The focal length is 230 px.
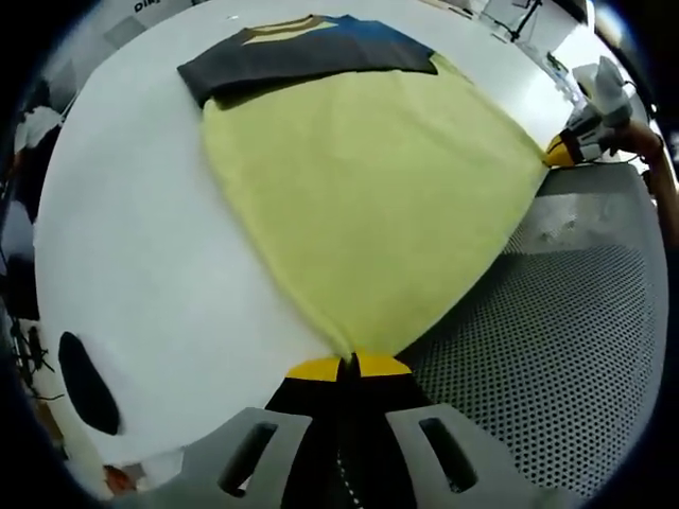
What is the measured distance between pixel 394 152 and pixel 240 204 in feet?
0.395

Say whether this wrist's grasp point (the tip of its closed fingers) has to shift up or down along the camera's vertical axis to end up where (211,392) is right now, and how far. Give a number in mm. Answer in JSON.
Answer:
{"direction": "down", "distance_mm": 37}

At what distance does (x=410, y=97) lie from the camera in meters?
0.182

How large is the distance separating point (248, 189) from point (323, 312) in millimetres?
93

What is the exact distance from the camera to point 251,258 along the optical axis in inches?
4.99

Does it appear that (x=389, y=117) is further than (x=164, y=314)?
Yes

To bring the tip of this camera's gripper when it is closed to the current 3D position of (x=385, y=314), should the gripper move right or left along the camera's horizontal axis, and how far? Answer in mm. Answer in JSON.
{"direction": "right", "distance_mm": 27}

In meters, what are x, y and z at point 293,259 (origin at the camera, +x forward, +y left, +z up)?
(0.134, 0.031, -0.003)

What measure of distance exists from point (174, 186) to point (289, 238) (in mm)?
102

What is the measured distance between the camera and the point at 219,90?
135 mm

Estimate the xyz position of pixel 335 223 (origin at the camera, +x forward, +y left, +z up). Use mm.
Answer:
(142, 6, 20)

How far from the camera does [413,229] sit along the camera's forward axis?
0.147 meters

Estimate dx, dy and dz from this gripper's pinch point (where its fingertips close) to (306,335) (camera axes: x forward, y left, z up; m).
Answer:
(-0.002, 0.020, 0.004)

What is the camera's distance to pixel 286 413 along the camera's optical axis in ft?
0.204

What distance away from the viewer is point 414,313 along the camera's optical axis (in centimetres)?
13.2

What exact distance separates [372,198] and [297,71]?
15.7cm

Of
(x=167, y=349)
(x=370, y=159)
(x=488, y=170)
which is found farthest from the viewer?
(x=488, y=170)

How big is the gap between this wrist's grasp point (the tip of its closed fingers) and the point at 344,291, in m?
0.030

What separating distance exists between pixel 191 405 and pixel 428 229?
0.206 metres

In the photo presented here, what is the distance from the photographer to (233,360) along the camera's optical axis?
0.366ft

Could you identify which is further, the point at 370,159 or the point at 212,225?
the point at 370,159

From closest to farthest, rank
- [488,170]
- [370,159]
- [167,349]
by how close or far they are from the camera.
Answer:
[167,349] → [370,159] → [488,170]

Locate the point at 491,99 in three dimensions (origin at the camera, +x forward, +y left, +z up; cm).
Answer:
(22.5, -22.4, 23.7)

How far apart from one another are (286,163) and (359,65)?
0.528 ft

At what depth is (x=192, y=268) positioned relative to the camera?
11.9 centimetres

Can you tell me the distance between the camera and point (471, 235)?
6.21 inches

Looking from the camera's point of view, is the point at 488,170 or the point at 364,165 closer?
the point at 364,165
